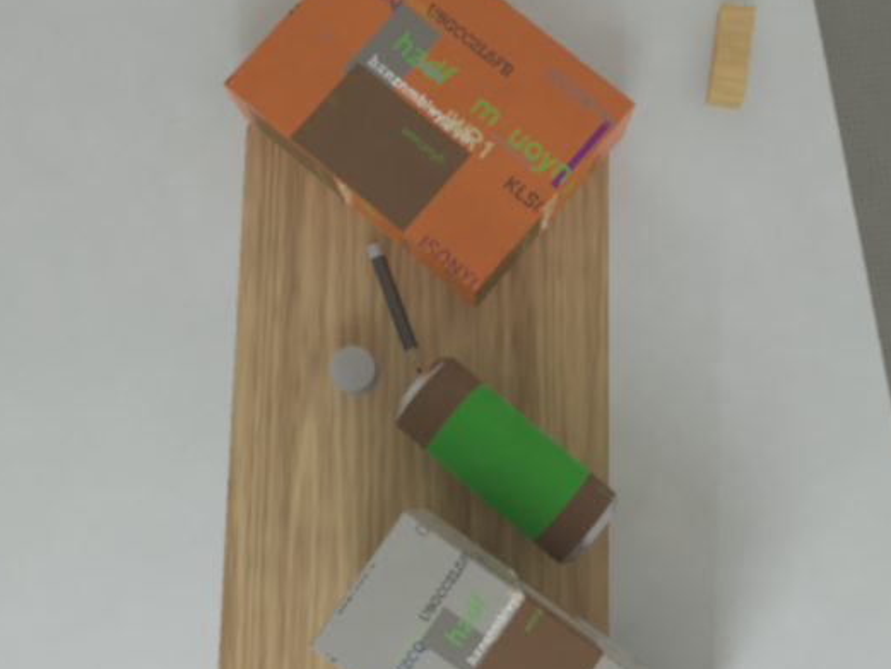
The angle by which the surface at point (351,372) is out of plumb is 90 deg.
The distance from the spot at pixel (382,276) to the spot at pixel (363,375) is 3 inches.
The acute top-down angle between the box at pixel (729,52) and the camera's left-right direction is 81 deg.
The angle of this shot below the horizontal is 79 deg.
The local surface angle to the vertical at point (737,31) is 90 deg.
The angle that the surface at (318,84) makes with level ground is 0 deg.
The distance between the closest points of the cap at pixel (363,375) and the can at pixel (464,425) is 1 inch.
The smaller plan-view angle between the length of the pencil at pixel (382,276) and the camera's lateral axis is 70 deg.
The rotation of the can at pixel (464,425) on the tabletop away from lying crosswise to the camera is 40 deg.
